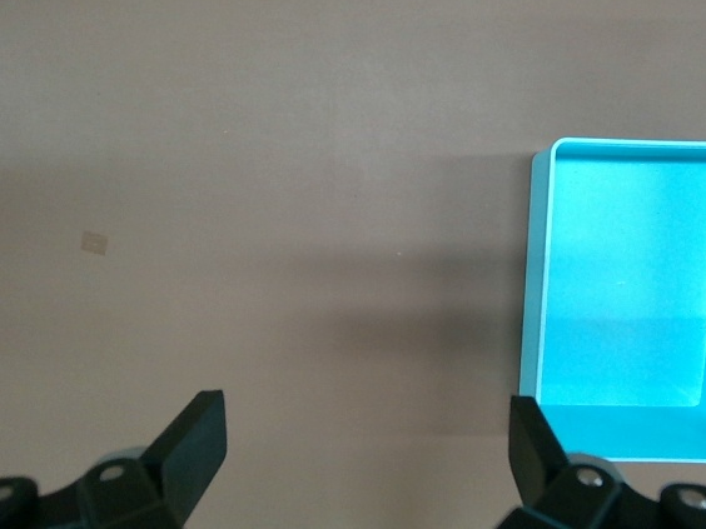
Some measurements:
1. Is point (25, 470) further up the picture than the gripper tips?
No.
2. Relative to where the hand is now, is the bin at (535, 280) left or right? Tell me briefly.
That's right.
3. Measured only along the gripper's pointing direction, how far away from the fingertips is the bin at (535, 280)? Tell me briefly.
33.7 cm in the pointing direction.
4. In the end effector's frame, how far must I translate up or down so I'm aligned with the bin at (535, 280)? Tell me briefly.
Move 3.1 cm down.
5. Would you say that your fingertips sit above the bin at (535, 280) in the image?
No.
